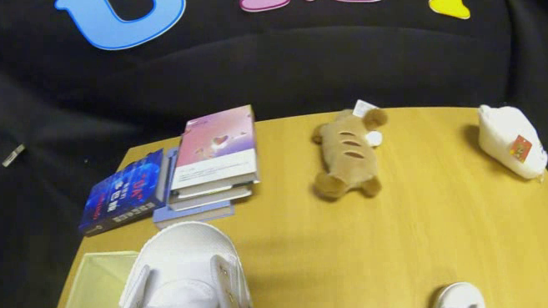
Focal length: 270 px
Which object lies further away from the lens, the counter at [364, 252] or the bread-shaped plush at [350, 151]?
bread-shaped plush
which is deeper the spot at pixel [153, 184] or the spot at pixel [229, 108]
spot at pixel [229, 108]
camera to the spot at pixel [265, 139] distance pls
[m] Just the number.
0.659
Give me the range from the camera to the spot at pixel [442, 191]. [m] Just the number.
0.433
How far from the camera would you say the spot at pixel [298, 33] is in m? Just the number.
0.595
What distance separates the spot at pixel [13, 297] from the camera in m? Just the number.
0.431
Give the depth of the spot at pixel [110, 53] relative to the camera. [m] Just the number.
0.586
